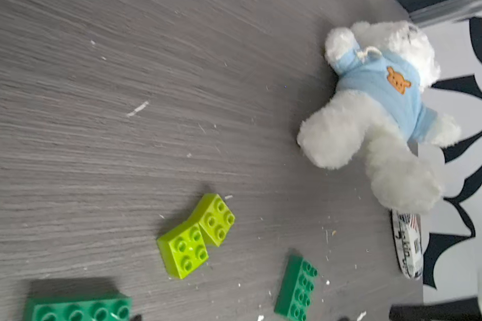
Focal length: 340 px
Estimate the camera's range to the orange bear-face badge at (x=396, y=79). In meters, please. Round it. Depth: 0.46 m.
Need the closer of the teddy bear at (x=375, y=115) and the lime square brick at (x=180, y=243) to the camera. The lime square brick, it seems.
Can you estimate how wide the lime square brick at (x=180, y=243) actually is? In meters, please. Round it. It measures about 0.04 m.
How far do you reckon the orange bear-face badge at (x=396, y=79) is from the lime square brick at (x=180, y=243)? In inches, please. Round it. It's about 14 in.
